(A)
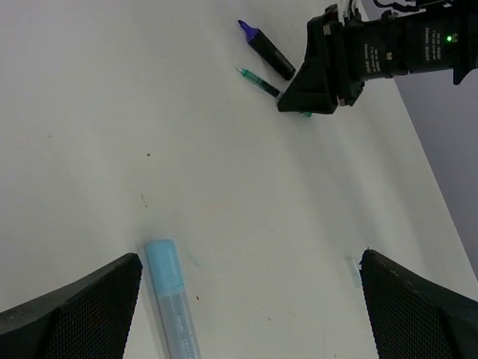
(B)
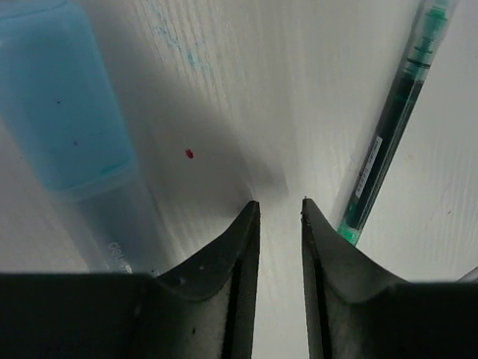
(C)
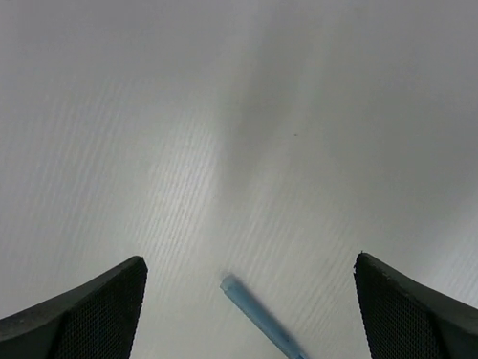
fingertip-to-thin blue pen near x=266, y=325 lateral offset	1.2 cm right.
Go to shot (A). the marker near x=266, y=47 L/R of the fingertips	Right.
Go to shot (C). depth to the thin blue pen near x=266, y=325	28.3 cm.
